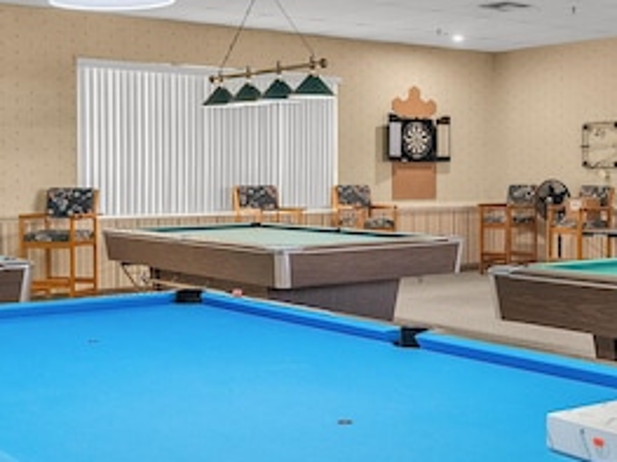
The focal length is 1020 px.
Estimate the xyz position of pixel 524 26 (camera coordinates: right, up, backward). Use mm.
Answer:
(2247, 2124, -10334)

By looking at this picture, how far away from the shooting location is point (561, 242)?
11.5 m

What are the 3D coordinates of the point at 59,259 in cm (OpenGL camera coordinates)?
(-228, -25, -966)

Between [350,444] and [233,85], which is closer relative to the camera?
[350,444]

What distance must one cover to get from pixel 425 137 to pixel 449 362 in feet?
32.2

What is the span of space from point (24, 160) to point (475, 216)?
542cm

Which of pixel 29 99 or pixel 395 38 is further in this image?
pixel 395 38

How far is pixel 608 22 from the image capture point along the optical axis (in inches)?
391

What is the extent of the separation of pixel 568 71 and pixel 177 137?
184 inches

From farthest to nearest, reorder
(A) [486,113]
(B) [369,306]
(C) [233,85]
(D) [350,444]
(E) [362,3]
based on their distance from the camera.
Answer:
(A) [486,113] > (C) [233,85] > (E) [362,3] > (B) [369,306] > (D) [350,444]

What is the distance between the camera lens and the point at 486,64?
503 inches

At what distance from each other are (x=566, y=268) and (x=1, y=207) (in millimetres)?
6191

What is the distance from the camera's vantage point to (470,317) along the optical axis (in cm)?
817

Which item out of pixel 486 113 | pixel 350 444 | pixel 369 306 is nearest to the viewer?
pixel 350 444

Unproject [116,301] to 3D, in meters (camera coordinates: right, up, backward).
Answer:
(-0.66, -0.24, -3.61)

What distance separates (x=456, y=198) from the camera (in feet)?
41.0

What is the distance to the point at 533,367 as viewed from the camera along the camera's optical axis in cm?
234

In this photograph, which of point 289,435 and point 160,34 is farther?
point 160,34

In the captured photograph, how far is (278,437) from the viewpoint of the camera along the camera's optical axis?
72.1 inches

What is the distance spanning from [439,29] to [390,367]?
8608mm

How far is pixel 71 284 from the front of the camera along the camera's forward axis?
9.07 metres

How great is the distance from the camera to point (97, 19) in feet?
32.4

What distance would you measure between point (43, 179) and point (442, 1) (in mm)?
4032
